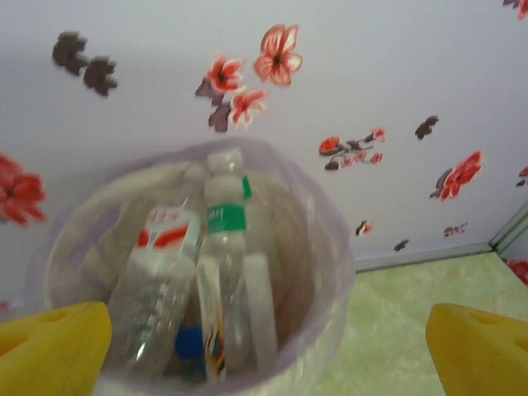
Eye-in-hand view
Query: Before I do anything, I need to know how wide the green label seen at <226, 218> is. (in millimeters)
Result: Side to side, the width of the green label seen at <226, 218> is about 26 mm.
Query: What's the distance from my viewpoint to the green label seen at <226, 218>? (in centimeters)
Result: From where the picture was taken, the green label seen at <226, 218> is about 31.8 cm away.
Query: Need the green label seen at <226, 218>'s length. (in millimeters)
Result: The longest visible dimension of the green label seen at <226, 218> is 37 mm.
